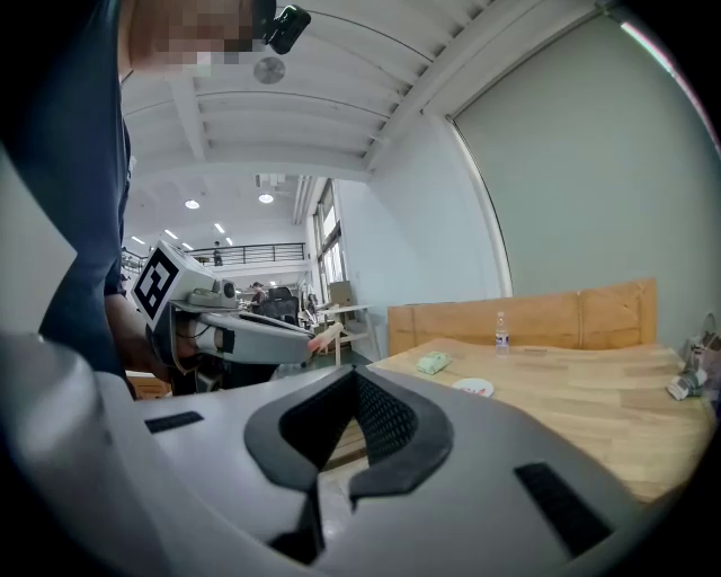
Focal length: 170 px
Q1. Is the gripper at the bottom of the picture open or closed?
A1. Slightly open

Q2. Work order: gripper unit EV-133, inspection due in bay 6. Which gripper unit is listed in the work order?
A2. EV-133

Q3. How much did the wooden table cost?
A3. Can't tell from the photo

Q4. For my depth test, please say which of the spot at pixel x=344, y=221 and the plate @ x=473, y=387 is the farther object.
A4. the spot at pixel x=344, y=221

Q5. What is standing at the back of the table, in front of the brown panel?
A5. It is a clear plastic bottle with a label.

